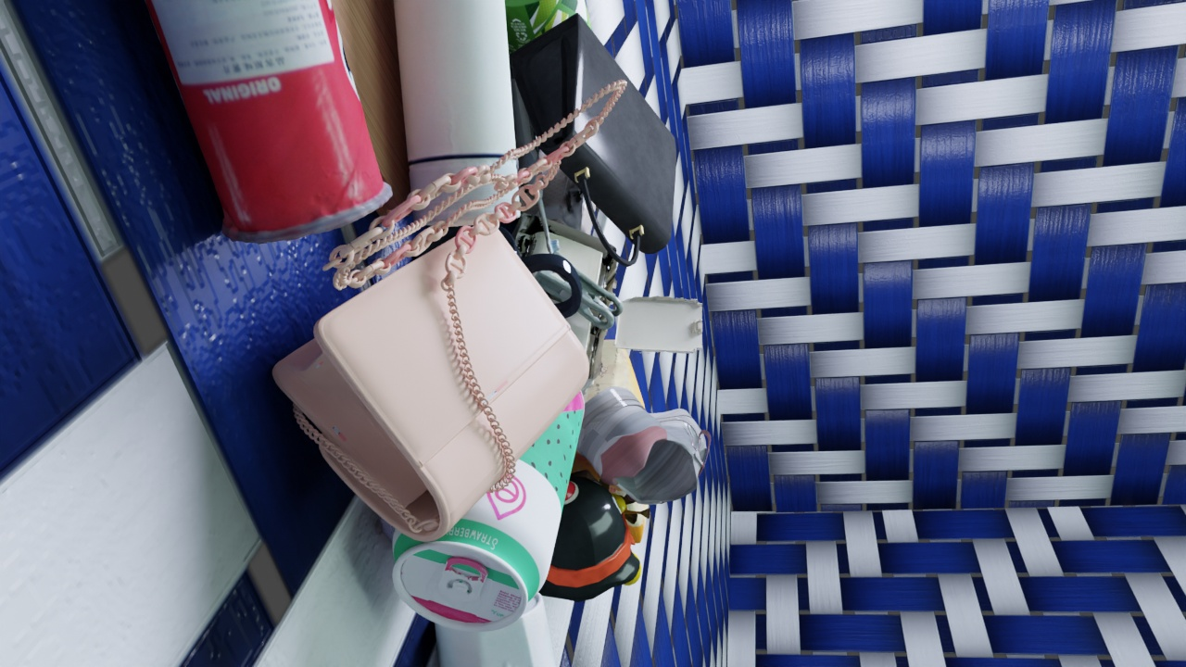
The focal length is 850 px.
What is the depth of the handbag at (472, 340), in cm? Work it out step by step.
Edges: (274, 369), (623, 93)
Real size ≈ 21.1 cm
Apparent size = √((623 - 274)² + (369 - 93)²) = 445 px
Distance from the camera = focal length × real size / apparent size = 850 × 21.1 / 445 = 40.3 cm
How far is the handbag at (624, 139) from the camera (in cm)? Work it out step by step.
Edges: (519, 47), (668, 243)
Real size ≈ 21.4 cm
Apparent size = √((668 - 519)² + (243 - 47)²) = 246 px
Distance from the camera = focal length × real size / apparent size = 850 × 21.4 / 246 = 73.9 cm
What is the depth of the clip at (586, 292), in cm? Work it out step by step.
Edges: (525, 256), (614, 323)
Real size ≈ 9.1 cm
Apparent size = √((614 - 525)² + (323 - 256)²) = 111 px
Distance from the camera = focal length × real size / apparent size = 850 × 9.1 / 111 = 69.7 cm
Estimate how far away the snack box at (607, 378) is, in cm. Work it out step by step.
Edges: (604, 340), (639, 543)
Real size ≈ 22.9 cm
Apparent size = √((639 - 604)² + (543 - 340)²) = 206 px
Distance from the camera = focal length × real size / apparent size = 850 × 22.9 / 206 = 94.5 cm
